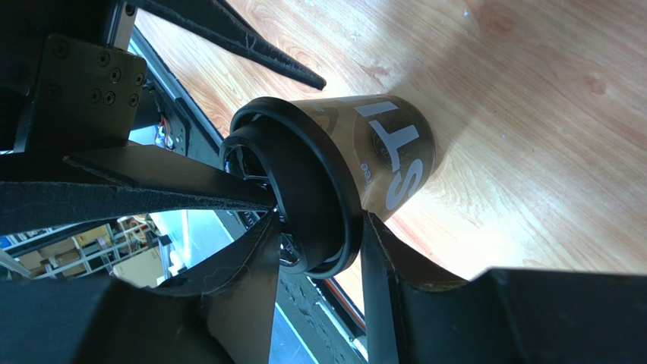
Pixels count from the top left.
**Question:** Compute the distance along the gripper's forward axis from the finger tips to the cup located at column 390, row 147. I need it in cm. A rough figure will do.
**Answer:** Around 4 centimeters

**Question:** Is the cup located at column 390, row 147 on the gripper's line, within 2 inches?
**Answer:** Yes

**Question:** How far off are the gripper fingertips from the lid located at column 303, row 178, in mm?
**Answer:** Around 23 millimeters

